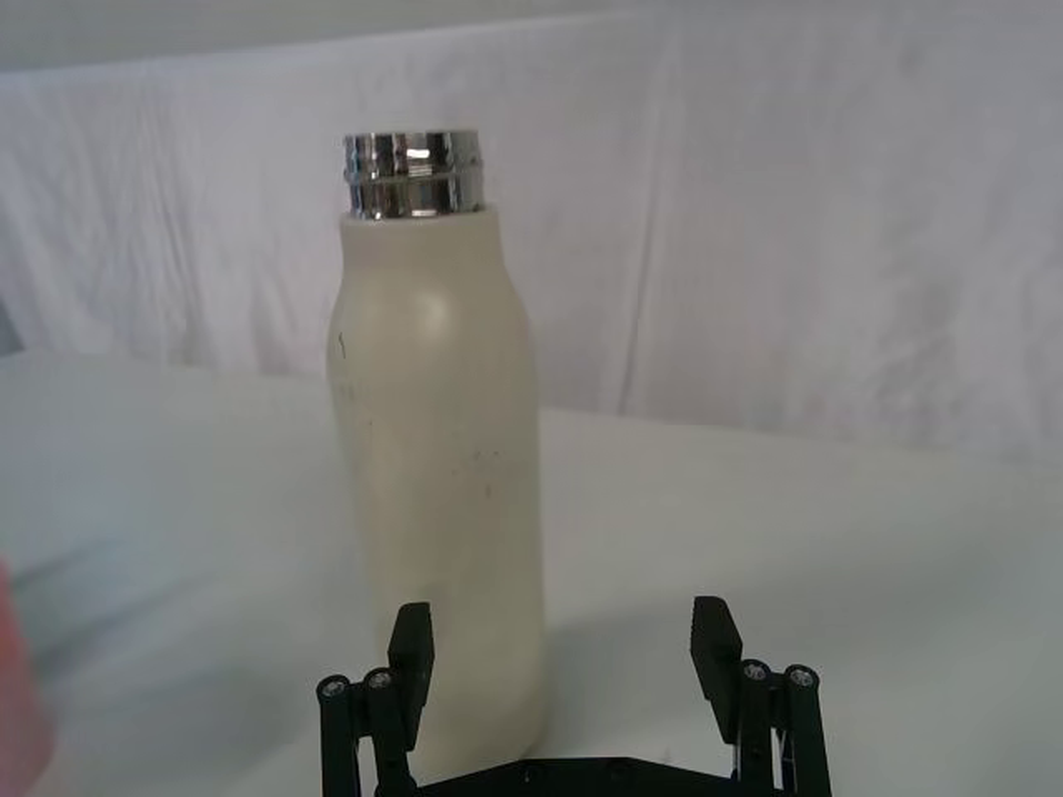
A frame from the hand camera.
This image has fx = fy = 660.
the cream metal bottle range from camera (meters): 0.181
